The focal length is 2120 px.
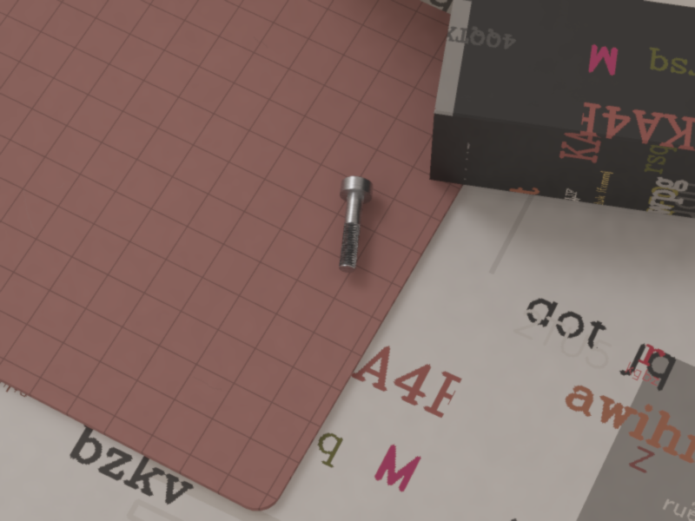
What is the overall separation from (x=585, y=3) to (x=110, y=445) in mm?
220

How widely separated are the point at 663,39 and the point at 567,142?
0.163 feet

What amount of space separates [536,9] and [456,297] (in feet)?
0.336

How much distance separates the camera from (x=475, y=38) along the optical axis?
0.718 meters

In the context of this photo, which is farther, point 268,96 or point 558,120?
point 268,96

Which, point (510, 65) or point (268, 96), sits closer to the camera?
point (510, 65)

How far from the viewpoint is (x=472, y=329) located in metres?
0.726

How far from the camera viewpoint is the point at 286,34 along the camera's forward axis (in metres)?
0.776

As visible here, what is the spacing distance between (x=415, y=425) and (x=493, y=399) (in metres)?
0.028

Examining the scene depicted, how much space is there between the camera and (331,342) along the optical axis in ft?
2.366

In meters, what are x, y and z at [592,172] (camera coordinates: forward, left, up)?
(0.724, -0.084, 0.030)

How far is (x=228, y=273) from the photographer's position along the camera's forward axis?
733mm

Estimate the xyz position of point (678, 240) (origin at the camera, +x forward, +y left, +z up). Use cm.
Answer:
(74.1, -11.6, 0.7)

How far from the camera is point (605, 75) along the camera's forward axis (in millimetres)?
712

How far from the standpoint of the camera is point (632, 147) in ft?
2.312

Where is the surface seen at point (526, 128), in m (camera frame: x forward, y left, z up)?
(0.705, -0.059, 0.044)

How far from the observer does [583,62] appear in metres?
0.714

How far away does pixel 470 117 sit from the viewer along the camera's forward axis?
0.705 meters

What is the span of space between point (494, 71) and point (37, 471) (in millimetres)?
203

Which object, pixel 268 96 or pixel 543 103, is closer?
pixel 543 103

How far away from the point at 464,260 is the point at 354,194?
0.045 meters
